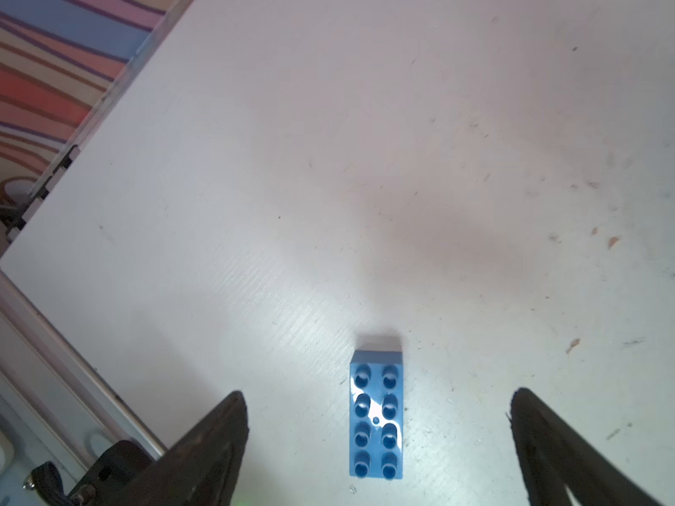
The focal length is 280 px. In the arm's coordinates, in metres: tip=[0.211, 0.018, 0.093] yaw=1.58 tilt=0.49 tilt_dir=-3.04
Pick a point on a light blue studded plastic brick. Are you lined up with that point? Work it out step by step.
Light blue studded plastic brick: pixel (376, 367)
Going straight down, the gripper lands at: (378, 336)
Gap right in the image ≈ -0.001 m
Gap up in the image ≈ -0.012 m
Image right, in the arm's axes = (cos(yaw), sin(yaw)) = (cos(1.58), sin(1.58)) = (-0.009, 1.000)
Image up, in the arm's axes = (-sin(yaw), cos(yaw)) = (-1.000, -0.009)
Move = gap right × image right + gap up × image up = -0.001 × (-0.009, 1.000) + (-0.012) × (-1.000, -0.009) = (0.012, -0.001) m
Target = tip + move = (0.211, 0.018) + (0.012, -0.001) = (0.223, 0.017) m
Length of the move = √(0.012² + (-0.001)²) = 0.012 m
Lined up (within 0.02 m)? 0.012 < 0.02, so yes
